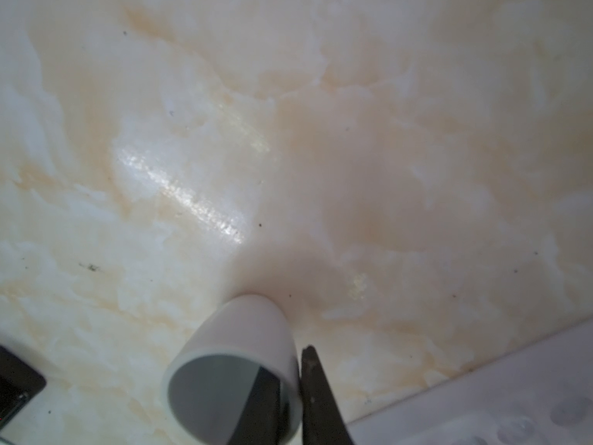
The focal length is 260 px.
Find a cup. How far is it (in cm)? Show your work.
Pixel: (242, 341)
Endpoints: (166, 371), (298, 368)
Size in the image = sqrt((298 - 166)**2 + (371 - 368)**2) = 132 px
Actual size ~ 4.1 cm
Distance = focal length * actual size / size in the image = 260 * 4.1 / 132 = 8.1 cm
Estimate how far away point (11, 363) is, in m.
0.131
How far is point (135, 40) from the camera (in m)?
0.086
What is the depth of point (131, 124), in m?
0.095
